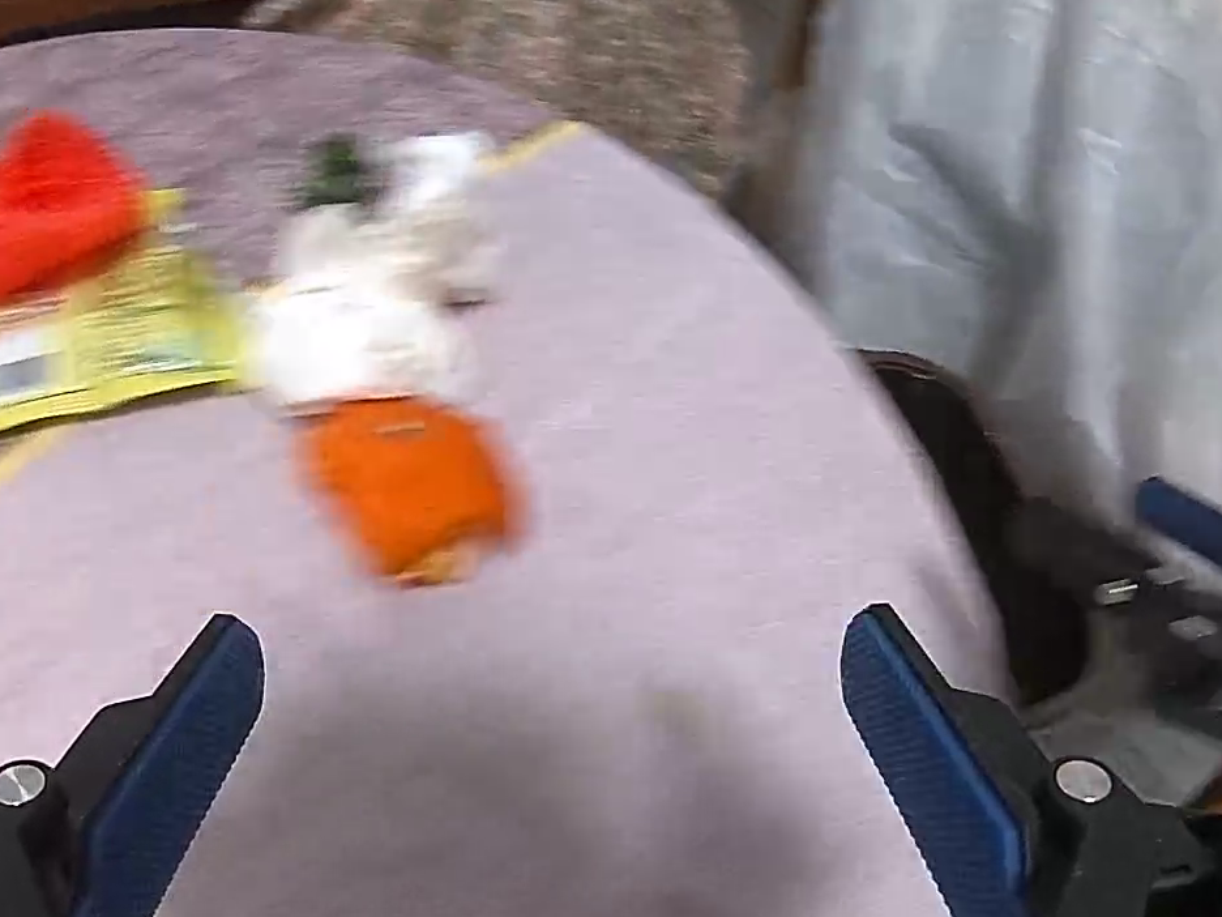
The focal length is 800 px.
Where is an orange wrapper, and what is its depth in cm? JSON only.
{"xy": [414, 483], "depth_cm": 20.3}
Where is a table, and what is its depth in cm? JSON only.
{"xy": [616, 830], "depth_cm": 16.6}
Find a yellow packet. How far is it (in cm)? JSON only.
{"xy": [94, 346], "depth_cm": 22.9}
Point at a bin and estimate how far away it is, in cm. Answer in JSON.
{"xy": [943, 412], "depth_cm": 56.0}
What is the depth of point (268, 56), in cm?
43.3
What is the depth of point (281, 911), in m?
0.140
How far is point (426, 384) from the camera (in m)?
0.240
